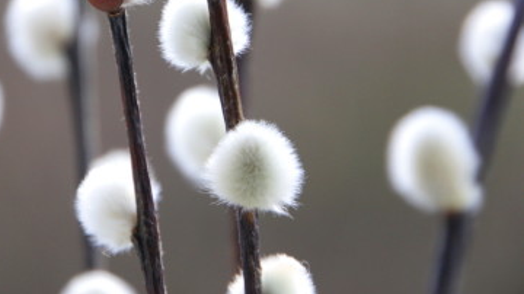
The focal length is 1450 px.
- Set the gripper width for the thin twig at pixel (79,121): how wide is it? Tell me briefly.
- Looks like 0.003 m.
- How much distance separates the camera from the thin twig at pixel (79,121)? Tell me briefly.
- Depth: 0.274 m.
